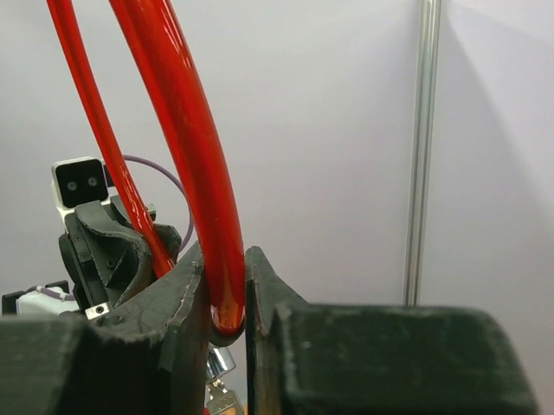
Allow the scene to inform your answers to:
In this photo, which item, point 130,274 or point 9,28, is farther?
point 9,28

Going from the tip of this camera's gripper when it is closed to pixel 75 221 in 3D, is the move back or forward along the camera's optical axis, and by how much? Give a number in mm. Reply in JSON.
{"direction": "forward", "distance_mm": 146}

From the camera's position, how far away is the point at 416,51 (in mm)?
933

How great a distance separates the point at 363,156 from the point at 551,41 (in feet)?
1.29

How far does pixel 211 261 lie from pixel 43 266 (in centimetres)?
69.4

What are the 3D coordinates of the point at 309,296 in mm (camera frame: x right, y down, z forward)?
(76, 217, 911)

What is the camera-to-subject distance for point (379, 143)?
3.043 ft

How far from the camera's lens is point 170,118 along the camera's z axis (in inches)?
3.68

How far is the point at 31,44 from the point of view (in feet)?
1.96

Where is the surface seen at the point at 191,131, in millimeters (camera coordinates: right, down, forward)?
(-22, -20, 95)

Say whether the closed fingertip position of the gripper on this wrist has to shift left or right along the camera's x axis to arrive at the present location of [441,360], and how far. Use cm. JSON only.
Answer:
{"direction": "right", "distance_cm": 3.3}

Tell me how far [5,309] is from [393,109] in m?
0.89

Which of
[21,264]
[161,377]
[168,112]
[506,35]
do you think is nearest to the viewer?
[161,377]

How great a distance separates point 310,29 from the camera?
2.663ft

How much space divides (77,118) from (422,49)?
0.79 meters

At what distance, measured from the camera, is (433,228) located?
3.161ft

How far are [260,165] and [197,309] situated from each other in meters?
0.72

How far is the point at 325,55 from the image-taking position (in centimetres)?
83.5

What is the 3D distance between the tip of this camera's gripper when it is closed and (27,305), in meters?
0.50

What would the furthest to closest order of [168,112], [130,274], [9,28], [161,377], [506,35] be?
[506,35] → [9,28] → [130,274] → [168,112] → [161,377]

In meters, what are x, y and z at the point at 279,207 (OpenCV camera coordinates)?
(0.003, 0.001, 0.843)

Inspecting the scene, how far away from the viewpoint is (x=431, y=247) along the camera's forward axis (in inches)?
38.19

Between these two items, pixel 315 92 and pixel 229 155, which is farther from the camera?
pixel 315 92

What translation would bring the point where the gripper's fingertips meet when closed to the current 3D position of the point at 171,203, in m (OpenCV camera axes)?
(-0.195, -0.025, 0.591)

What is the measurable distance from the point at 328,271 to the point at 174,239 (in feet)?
2.39

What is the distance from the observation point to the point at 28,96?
607 mm
